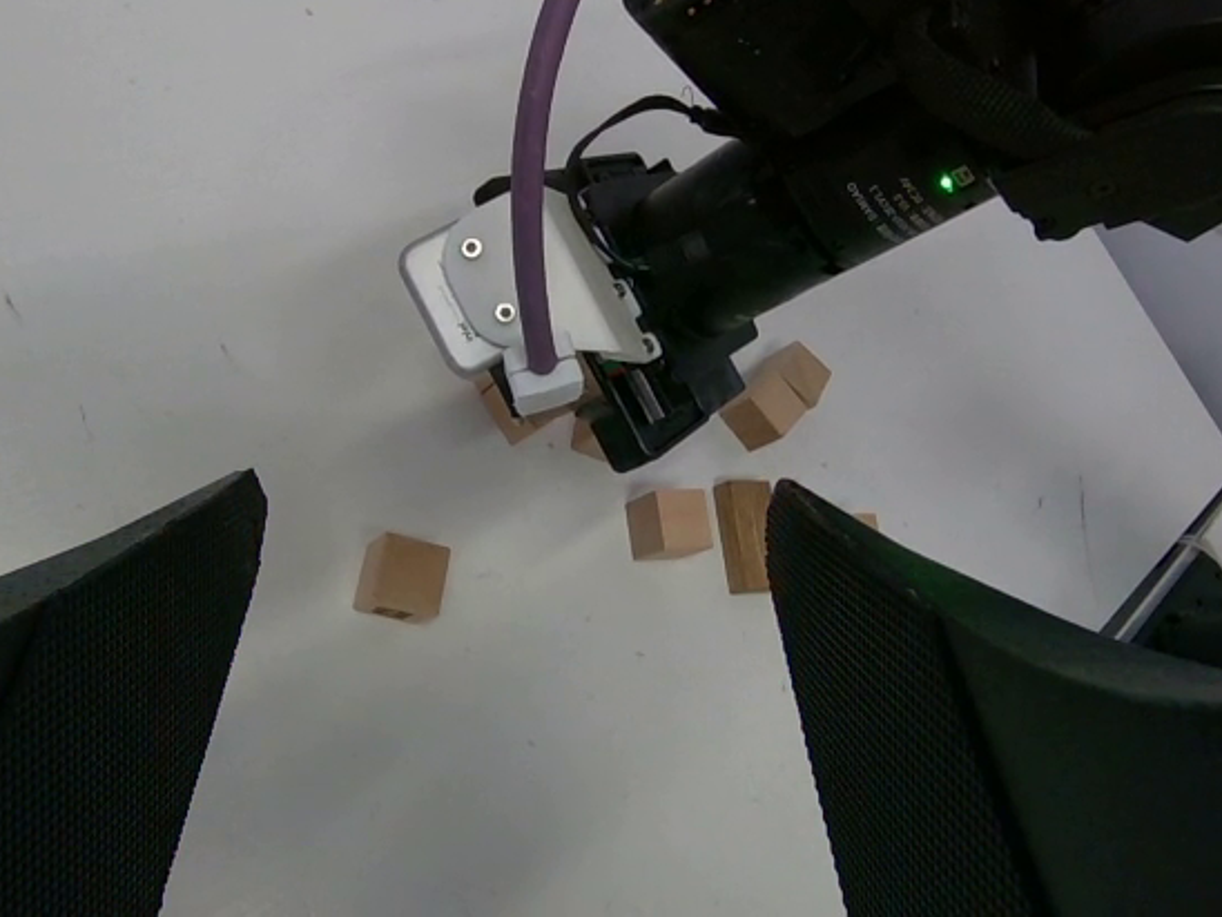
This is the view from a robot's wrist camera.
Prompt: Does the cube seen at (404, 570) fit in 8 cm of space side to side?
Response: yes

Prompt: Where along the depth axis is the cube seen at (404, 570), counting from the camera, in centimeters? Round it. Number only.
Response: 37

